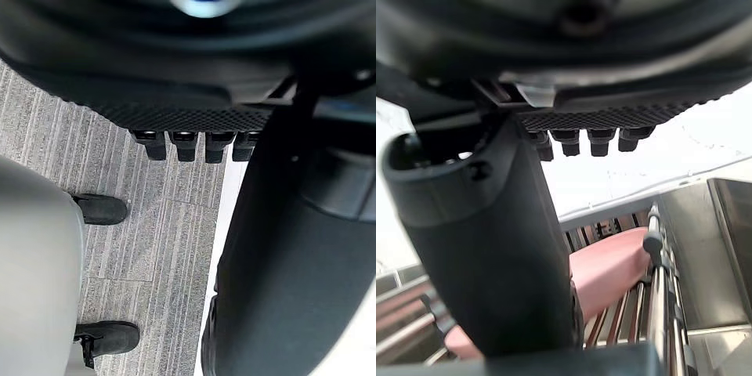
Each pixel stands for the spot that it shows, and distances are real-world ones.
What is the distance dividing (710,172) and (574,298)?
0.419 m

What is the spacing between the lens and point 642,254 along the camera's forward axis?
0.487 feet

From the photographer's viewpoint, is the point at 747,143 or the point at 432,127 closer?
the point at 432,127

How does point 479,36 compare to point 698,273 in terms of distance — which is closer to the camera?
point 479,36

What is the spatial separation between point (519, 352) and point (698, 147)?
17.69 inches

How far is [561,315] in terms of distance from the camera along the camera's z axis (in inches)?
2.83

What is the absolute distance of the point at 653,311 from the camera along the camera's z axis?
0.106 m

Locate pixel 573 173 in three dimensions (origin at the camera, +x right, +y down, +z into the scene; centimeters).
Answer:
(2.2, -3.1, 51.8)

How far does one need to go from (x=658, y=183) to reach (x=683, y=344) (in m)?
0.373

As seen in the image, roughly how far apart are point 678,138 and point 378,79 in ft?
1.500

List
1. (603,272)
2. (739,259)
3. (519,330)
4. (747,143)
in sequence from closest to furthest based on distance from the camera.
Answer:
(519,330) → (603,272) → (739,259) → (747,143)

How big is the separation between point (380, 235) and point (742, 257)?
92.8 centimetres

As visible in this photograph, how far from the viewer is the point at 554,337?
7.0cm

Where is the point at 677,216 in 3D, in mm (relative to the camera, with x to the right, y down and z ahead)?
(147, 38, 292)

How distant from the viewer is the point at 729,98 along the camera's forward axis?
0.388 m

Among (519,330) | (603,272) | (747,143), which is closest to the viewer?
(519,330)

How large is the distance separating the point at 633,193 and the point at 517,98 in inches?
17.12

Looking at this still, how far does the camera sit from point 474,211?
0.051m

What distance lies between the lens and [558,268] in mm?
71

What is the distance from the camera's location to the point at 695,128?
16.27 inches

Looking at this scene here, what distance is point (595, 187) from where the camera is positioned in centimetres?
49.9

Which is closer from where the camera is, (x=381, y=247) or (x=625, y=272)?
(x=625, y=272)

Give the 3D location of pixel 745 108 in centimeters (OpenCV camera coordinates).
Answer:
(31.1, -13.7, 38.0)
